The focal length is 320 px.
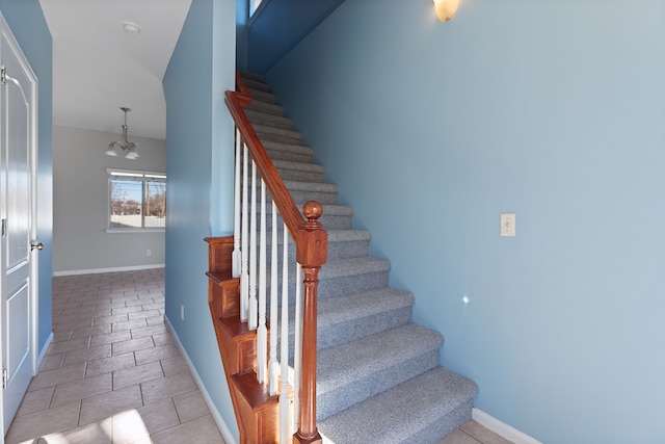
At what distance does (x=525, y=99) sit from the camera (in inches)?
62.4

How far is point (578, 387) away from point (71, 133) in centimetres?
740

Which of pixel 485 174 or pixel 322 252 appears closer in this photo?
pixel 322 252

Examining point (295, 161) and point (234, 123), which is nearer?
point (234, 123)

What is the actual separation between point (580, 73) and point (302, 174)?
2.08 metres

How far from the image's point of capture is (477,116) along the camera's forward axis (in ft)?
5.89

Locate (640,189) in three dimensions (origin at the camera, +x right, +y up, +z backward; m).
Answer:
(1.22, 0.13, -1.25)

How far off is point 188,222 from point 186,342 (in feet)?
3.08

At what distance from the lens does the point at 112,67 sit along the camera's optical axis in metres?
3.12

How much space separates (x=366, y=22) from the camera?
262 cm

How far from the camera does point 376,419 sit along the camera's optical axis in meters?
1.45

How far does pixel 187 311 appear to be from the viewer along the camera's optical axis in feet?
7.70

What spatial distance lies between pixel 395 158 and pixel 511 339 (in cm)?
135

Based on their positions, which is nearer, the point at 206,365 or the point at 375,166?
the point at 206,365

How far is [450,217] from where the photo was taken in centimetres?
193

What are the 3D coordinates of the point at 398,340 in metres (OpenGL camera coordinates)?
(0.39, -0.71, -1.88)

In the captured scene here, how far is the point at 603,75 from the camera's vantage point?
134 cm

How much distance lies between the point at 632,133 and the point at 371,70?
1790 mm

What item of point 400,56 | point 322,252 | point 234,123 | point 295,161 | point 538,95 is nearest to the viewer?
point 322,252

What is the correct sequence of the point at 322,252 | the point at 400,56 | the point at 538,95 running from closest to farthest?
the point at 322,252
the point at 538,95
the point at 400,56

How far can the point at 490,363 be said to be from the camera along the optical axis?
5.65ft

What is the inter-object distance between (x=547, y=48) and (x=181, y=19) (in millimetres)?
2373

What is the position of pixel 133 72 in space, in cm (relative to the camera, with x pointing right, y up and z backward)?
(-203, 152, -321)
